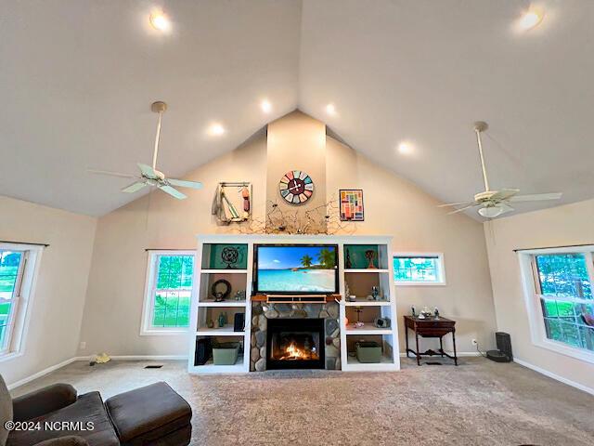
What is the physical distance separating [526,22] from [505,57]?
332 millimetres

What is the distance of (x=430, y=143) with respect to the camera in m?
4.07

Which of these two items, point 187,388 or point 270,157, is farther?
point 270,157

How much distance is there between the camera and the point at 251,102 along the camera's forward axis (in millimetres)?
4438

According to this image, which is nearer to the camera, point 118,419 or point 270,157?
point 118,419

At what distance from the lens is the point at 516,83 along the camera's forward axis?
8.63ft

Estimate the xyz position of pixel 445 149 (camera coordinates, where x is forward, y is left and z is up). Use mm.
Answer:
(3961, -2339, 1159)

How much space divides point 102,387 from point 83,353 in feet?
5.21

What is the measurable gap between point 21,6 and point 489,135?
16.3 ft

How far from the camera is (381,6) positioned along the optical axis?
8.71 feet

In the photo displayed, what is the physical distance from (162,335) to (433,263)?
18.2 ft

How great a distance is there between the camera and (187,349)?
15.6 feet

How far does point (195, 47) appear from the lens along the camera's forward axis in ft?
9.86

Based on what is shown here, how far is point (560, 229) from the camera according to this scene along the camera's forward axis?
388 centimetres

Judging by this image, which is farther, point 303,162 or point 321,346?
point 303,162

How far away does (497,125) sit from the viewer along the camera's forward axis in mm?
3166

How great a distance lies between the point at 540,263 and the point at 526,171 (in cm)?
201

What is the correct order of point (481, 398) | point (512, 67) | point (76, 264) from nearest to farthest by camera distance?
point (512, 67) → point (481, 398) → point (76, 264)

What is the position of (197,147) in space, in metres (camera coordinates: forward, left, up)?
(4.70, 1.86, 1.41)

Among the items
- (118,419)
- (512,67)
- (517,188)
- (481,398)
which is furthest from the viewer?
(517,188)

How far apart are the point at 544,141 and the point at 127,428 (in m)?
5.18

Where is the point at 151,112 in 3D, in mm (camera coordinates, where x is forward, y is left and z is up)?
(3436, 1978, 1498)

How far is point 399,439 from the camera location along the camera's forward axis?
8.20ft
